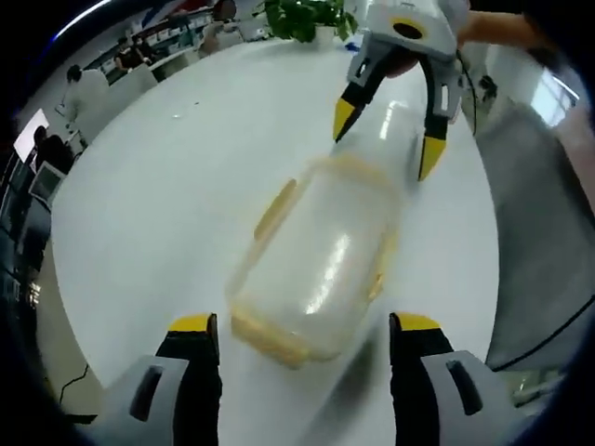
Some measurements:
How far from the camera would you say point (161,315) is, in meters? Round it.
roughly 0.13 m
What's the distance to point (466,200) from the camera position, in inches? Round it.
roughly 8 in
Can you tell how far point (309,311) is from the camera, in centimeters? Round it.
roughly 14 cm
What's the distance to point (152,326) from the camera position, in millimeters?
roughly 128 mm
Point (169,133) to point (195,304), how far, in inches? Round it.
roughly 12 in
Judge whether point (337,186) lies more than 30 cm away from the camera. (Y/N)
N
